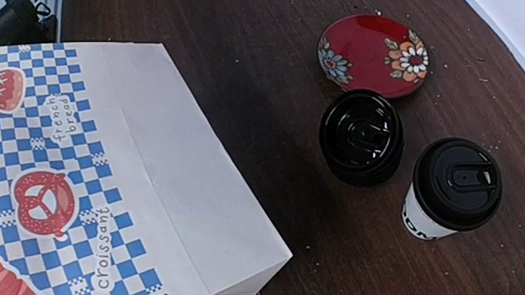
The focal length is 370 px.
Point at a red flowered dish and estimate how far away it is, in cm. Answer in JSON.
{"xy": [374, 53], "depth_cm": 49.8}
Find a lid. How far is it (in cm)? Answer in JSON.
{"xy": [457, 183], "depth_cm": 30.7}
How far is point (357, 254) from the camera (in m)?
0.403
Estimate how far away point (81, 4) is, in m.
0.566
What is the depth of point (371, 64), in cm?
49.1
